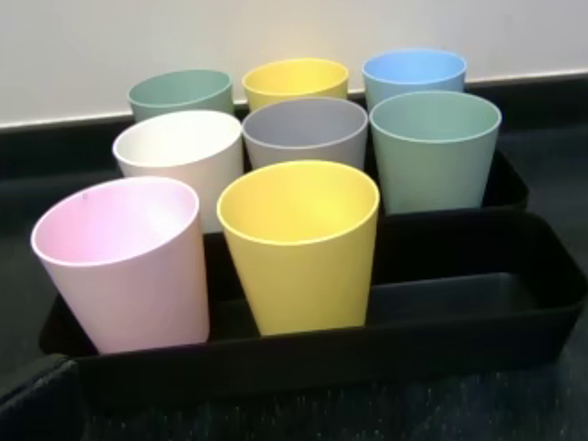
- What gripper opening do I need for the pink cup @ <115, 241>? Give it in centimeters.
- Maybe 6.5 cm.
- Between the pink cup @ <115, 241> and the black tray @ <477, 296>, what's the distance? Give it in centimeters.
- Looks like 19.6 cm.
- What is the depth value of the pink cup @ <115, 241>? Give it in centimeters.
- It's about 29.1 cm away.
